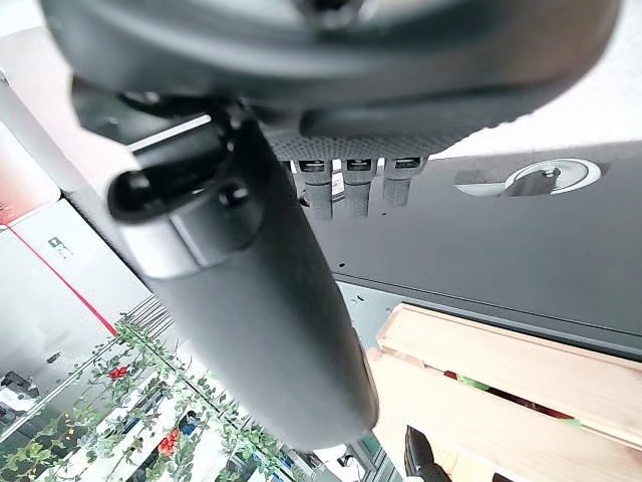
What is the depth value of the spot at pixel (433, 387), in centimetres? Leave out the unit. 33.0
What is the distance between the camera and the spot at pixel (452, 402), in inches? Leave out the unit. 12.2
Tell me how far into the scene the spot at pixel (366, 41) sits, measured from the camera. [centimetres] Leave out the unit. 4.7
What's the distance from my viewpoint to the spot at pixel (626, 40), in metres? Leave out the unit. 0.405
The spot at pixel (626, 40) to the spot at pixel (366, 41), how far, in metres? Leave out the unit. 0.606
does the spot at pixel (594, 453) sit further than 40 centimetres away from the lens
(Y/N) N.
